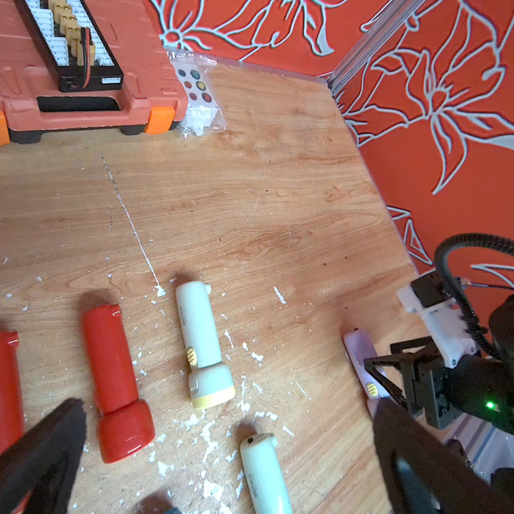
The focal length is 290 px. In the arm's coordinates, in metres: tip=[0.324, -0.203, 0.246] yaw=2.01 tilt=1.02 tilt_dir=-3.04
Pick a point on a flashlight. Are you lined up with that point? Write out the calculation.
Flashlight: at (209, 379)
Going straight down, the gripper lands at: (121, 405)
Gap right in the image ≈ 0.080 m
Gap up in the image ≈ 0.022 m
Image right, in the arm's axes = (cos(yaw), sin(yaw)) = (cos(2.01), sin(2.01)) = (-0.425, 0.905)
Image up, in the arm's axes = (-sin(yaw), cos(yaw)) = (-0.905, -0.425)
Move = gap right × image right + gap up × image up = 0.080 × (-0.425, 0.905) + 0.022 × (-0.905, -0.425) = (-0.054, 0.063) m
New position = tip + move = (0.324, -0.203) + (-0.054, 0.063) = (0.270, -0.140) m
Distance to move = √((-0.054)² + 0.063²) = 0.083 m
Lined up (within 0.02 m)? 0.083 ≥ 0.02, so no
